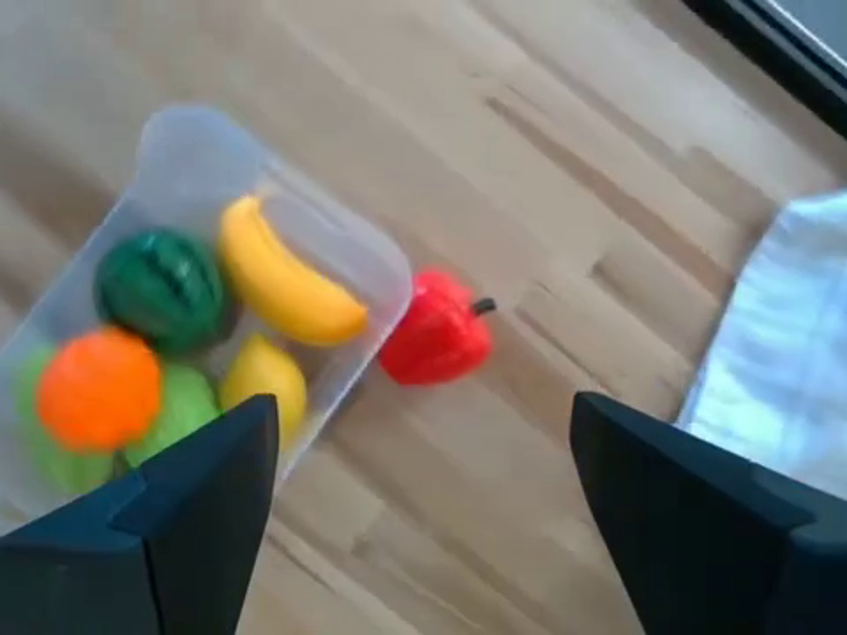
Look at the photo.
Input: Give the distance from the end effector fingertips to the watermelon.
a. 0.136 m
b. 0.220 m
Output: b.
Input: In the approach direction, what's the distance between the fingertips and the banana?
a. 0.361 m
b. 0.198 m
Output: b.
Input: How far should you strafe to line up with the banana?
a. 0.056 m left
b. 0.056 m right
Output: a.
